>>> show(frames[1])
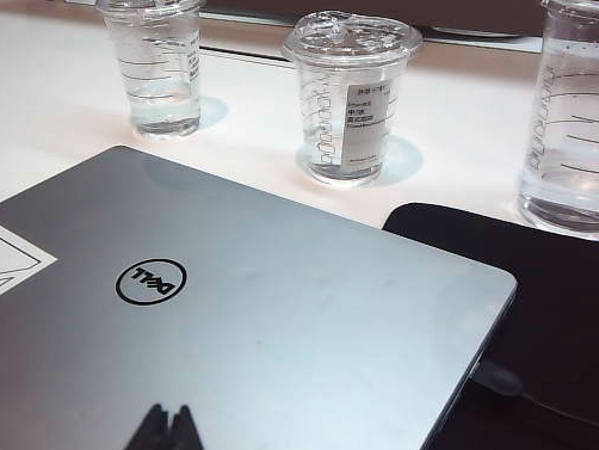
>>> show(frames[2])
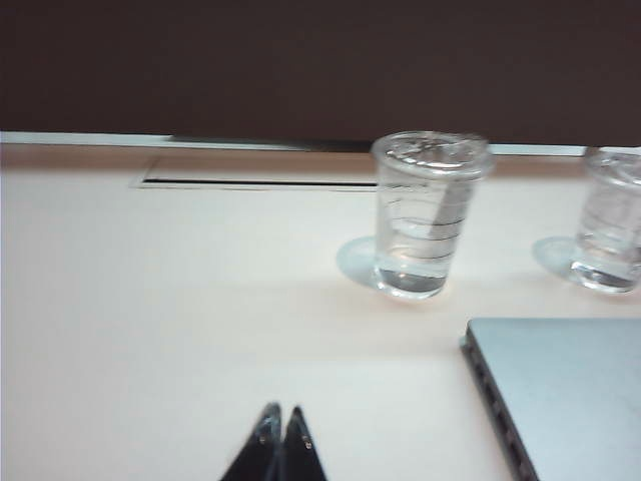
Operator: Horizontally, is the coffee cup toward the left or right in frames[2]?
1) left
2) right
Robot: 2) right
